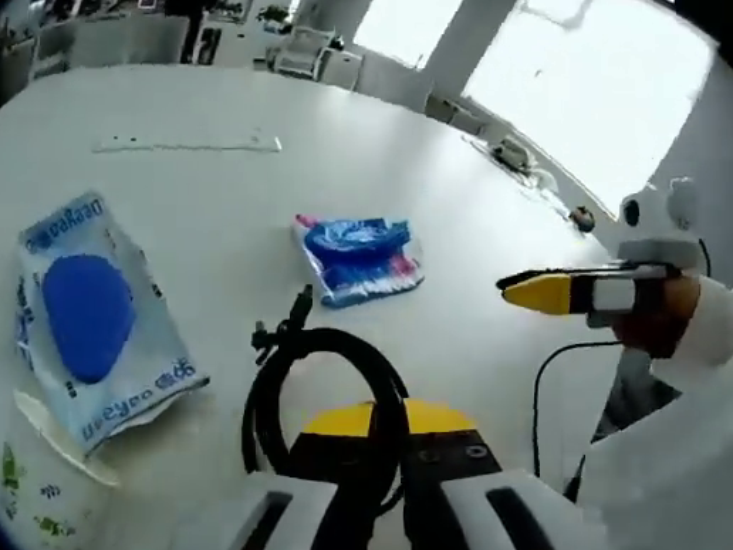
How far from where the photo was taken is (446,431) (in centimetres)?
8.3

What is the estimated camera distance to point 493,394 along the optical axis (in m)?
0.261

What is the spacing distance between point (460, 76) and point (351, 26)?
240.3 centimetres

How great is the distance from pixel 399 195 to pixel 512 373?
0.321 metres

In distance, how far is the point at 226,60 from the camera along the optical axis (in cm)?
209.1

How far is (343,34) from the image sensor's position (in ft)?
11.454

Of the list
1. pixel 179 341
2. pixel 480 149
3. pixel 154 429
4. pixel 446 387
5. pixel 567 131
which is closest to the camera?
pixel 154 429

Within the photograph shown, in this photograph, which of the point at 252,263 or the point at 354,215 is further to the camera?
the point at 354,215

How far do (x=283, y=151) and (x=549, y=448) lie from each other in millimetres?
526

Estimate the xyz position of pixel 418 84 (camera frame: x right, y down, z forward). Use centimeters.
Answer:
(25.1, -98.4, 131.2)

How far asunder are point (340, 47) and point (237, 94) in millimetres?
2951

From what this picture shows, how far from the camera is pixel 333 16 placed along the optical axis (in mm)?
3621

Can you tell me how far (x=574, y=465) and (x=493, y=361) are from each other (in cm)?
16.7

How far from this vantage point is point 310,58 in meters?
2.535

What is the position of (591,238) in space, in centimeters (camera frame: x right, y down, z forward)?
(111.6, -18.2, 118.2)

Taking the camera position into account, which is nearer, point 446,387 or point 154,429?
point 154,429

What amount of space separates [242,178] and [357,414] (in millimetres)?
325

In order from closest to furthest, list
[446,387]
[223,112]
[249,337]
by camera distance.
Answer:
[249,337], [446,387], [223,112]

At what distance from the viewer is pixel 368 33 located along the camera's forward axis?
3.165m

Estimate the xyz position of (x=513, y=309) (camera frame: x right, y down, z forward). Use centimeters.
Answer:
(20.6, 4.9, 38.6)

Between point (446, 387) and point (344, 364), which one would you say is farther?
point (446, 387)

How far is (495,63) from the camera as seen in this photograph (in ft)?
6.609

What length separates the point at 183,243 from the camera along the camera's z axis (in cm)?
23.4
